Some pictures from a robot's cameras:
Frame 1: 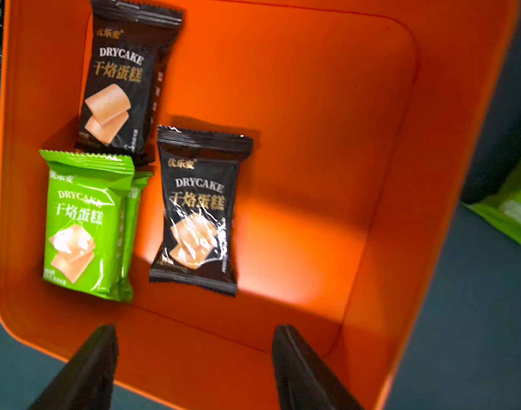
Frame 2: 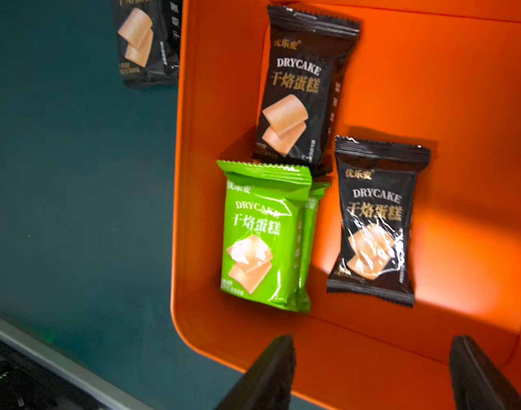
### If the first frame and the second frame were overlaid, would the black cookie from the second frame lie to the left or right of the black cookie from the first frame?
right

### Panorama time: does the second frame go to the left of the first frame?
yes

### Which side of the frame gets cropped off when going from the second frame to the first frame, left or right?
left

